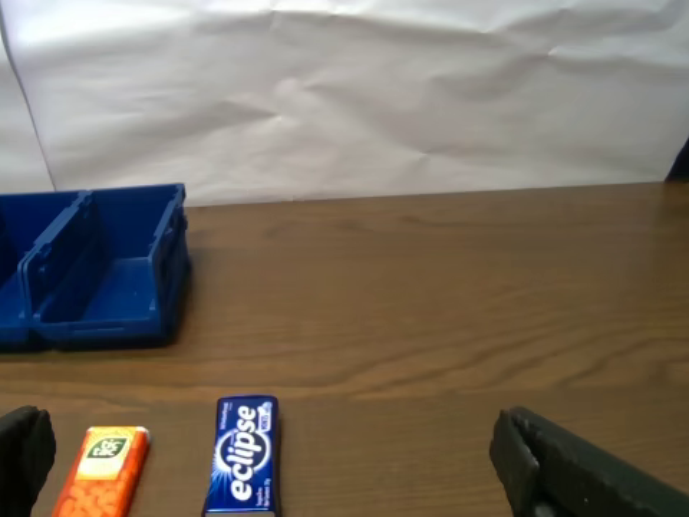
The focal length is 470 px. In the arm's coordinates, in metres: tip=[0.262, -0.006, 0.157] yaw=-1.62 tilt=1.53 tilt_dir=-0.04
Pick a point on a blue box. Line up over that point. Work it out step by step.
Blue box: pixel (246, 453)
Spot straight below the gripper: below the image
Gap right in the image ~ -0.030 m
Gap up in the image ~ 0.103 m
Image right, in the arm's axes = (cos(yaw), sin(yaw)) = (cos(-1.62), sin(-1.62)) = (-0.049, -0.999)
Image up, in the arm's axes = (-sin(yaw), cos(yaw)) = (0.999, -0.049)
Move = gap right * image right + gap up * image up = -0.030 * (-0.049, -0.999) + 0.103 * (0.999, -0.049) = (0.104, 0.025) m
Target = tip + move = (0.262, -0.006) + (0.104, 0.025) = (0.366, 0.019) m
Length of the move = sqrt(0.104**2 + 0.025**2) = 0.107 m
Lined up already (within 0.02 m)? 0.107 >= 0.02, so no
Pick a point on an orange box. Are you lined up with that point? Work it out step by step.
Orange box: pixel (109, 463)
Spot straight below the gripper: below the image
Gap right in the image ~ -0.109 m
Gap up in the image ~ 0.100 m
Image right, in the arm's axes = (cos(yaw), sin(yaw)) = (cos(-1.62), sin(-1.62)) = (-0.049, -0.999)
Image up, in the arm's axes = (-sin(yaw), cos(yaw)) = (0.999, -0.049)
Move = gap right * image right + gap up * image up = -0.109 * (-0.049, -0.999) + 0.100 * (0.999, -0.049) = (0.105, 0.104) m
Target = tip + move = (0.262, -0.006) + (0.105, 0.104) = (0.367, 0.098) m
Length of the move = sqrt(0.105**2 + 0.104**2) = 0.148 m
Lined up (within 0.02 m)? 0.148 >= 0.02, so no
